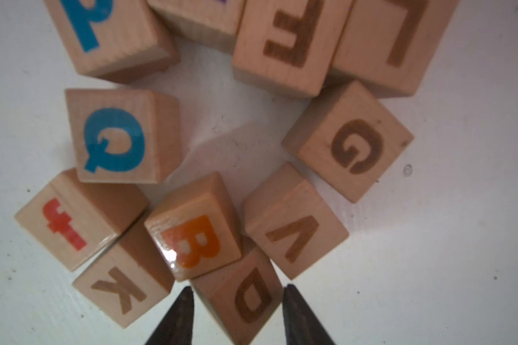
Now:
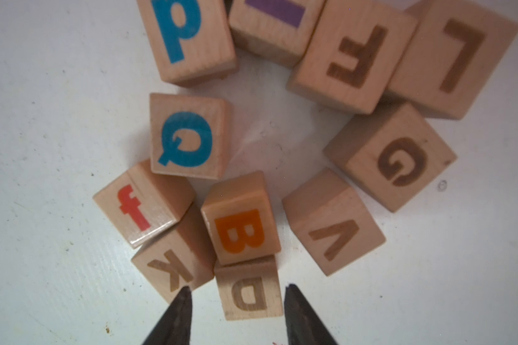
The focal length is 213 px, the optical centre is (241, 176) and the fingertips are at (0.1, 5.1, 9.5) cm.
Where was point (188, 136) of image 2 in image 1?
[115, 136]
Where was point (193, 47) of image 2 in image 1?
[108, 32]
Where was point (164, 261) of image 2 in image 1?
[110, 280]
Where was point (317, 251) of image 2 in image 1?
[278, 253]
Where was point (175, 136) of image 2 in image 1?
[100, 138]
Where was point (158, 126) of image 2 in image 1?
[79, 127]
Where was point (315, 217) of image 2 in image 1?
[271, 217]
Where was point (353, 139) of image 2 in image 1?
[307, 126]
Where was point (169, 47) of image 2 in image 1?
[79, 33]
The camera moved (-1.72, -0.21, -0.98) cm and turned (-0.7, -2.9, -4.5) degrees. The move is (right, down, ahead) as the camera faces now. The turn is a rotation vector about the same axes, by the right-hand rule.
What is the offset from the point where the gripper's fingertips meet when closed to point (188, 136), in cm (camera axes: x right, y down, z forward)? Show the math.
Match in image 1: (115, 136)
Lens distortion: small
With the camera's turn undone = (115, 136) rotated by (0.7, 2.9, 4.5) degrees = (132, 125)
Shift in x = 132 − 188 = -56 px
Pixels from centre = 132 − 241 = -109 px
Depth = (focal length × move right − pixels from centre × move ahead) ÷ shift = (213 × (-1.72) − (-109) × (-0.98)) ÷ (-56) = (-366.36 − 106.82) ÷ (-56) = -473.18 ÷ (-56) = 8.4 cm
Right of the camera = (x − centre x) × depth ÷ focal length = (188 − 241) × 8.4 ÷ 213 = -2.1 cm
Down from the camera = (y − centre y) × depth ÷ focal length = (136 − 176) × 8.4 ÷ 213 = -1.6 cm
Offset = (right, down, depth) − fingertips = (-2.1, -1.6, 8.4) − (0.1, 5.1, 9.5) = (-2.2, -6.7, -1.1) cm
Between the fingers? no
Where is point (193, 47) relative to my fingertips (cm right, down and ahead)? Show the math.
Match in image 1: (108, 32)
Lens distortion: small
With the camera's turn undone = (108, 32) rotated by (0.7, 2.9, 4.5) degrees = (133, 23)
Shift in x = 133 − 193 = -60 px
Pixels from centre = 133 − 241 = -108 px
Depth = (focal length × move right − pixels from centre × move ahead) ÷ shift = (213 × (-1.72) − (-108) × (-0.98)) ÷ (-60) = (-366.36 − 105.84) ÷ (-60) = -472.2 ÷ (-60) = 7.9 cm
Right of the camera ≈ -1.8 cm
Down from the camera ≈ -4.5 cm
Offset = (right, down, depth) − fingertips = (-1.8, -4.5, 7.9) − (0.1, 5.1, 9.5) = (-1.9, -9.6, -1.6) cm
Between the fingers? no
